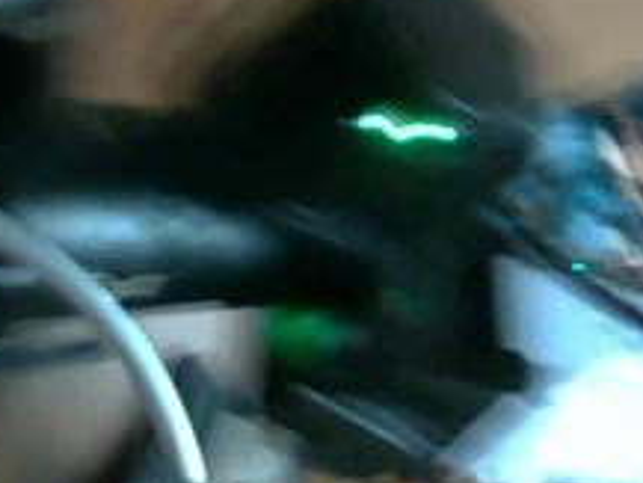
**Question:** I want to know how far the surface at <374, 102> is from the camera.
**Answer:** It's roughly 20.5 cm from the lens.

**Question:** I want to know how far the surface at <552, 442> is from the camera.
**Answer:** It's roughly 29.8 cm from the lens.

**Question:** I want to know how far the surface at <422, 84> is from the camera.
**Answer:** It's roughly 20.2 cm from the lens.

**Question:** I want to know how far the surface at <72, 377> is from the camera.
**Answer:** It's roughly 58.6 cm from the lens.

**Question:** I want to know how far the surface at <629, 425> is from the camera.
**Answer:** It's roughly 30.2 cm from the lens.

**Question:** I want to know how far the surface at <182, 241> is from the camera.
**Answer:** It's roughly 23.1 cm from the lens.

